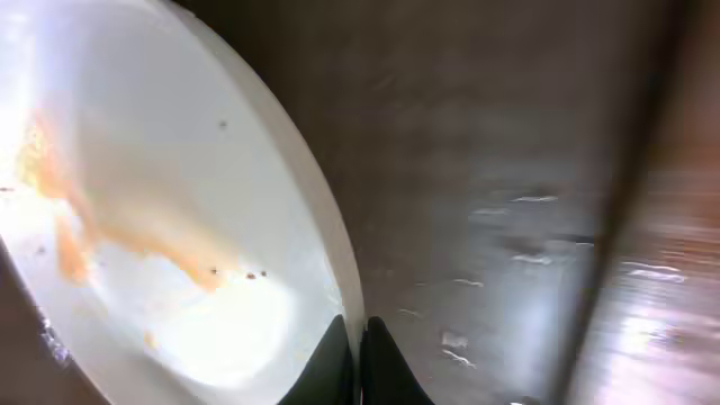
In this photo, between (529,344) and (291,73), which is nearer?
(291,73)

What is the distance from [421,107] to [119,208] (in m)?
0.116

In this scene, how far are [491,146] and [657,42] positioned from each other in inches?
2.47

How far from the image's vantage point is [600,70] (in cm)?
12.8

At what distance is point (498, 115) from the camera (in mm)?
138

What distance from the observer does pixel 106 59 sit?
0.114m

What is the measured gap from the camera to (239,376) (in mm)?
136

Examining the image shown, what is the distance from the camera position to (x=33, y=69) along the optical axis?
118mm

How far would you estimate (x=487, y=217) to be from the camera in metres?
0.151

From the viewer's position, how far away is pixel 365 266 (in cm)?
16.7

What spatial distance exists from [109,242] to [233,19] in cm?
9.6

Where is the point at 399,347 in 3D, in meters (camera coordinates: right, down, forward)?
(0.021, 0.071, 0.178)

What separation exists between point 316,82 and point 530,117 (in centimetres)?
8.3

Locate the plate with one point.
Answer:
(159, 214)

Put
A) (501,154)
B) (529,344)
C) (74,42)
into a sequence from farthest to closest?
(529,344), (501,154), (74,42)

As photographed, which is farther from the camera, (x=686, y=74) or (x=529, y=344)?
(x=529, y=344)

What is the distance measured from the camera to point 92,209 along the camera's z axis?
13.1cm

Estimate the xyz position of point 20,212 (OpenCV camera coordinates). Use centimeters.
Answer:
(-12.5, 0.4, 13.5)
